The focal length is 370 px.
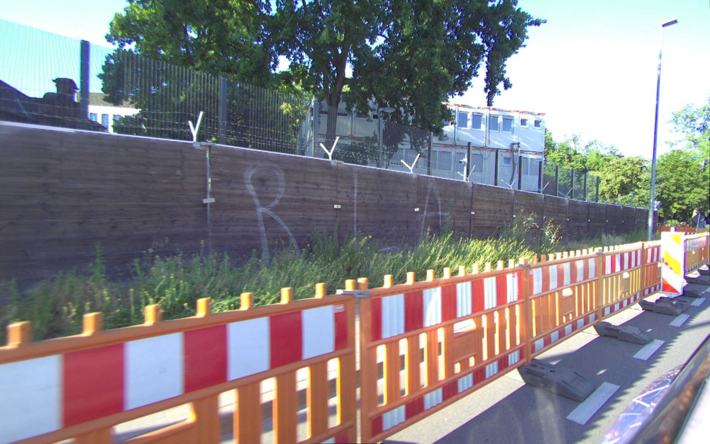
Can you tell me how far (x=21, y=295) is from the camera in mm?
4197

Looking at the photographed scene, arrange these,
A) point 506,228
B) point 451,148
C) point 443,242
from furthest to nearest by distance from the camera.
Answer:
point 451,148
point 506,228
point 443,242

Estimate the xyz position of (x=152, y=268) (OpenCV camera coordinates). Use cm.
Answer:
(-237, 59, 440)

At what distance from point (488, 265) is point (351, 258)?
3.39 meters

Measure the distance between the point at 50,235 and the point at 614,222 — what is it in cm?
2236

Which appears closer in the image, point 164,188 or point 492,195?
point 164,188

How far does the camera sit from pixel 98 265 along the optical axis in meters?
4.28

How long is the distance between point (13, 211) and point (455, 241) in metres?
7.70

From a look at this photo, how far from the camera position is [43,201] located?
4.43 m

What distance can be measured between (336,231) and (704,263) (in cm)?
1086

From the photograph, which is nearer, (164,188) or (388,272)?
(164,188)

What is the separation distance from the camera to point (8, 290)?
410cm

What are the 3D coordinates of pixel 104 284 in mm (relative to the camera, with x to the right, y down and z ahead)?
(-3234, 842, 4821)

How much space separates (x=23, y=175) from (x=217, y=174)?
2273mm

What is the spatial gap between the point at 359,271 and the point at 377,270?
41cm

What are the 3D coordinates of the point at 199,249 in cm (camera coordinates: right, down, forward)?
(-229, 46, 559)

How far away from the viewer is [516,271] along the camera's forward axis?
869 centimetres

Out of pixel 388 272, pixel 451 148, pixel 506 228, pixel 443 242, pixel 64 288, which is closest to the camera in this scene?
pixel 64 288

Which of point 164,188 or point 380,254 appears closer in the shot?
point 164,188

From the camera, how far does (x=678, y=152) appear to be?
178 feet

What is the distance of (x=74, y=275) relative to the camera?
168 inches

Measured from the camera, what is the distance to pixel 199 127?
552 cm

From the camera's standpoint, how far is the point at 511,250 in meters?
9.66
